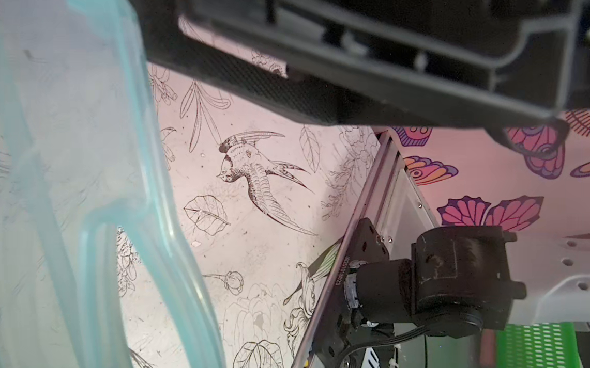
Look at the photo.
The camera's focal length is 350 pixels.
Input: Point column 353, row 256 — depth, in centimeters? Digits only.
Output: 43.9
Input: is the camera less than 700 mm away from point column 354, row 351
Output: yes
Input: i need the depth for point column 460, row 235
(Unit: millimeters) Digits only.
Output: 353
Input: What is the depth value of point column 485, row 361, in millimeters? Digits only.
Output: 719
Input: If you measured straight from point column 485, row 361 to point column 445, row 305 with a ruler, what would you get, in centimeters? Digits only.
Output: 47.9
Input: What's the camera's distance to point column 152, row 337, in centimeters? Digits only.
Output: 21.8
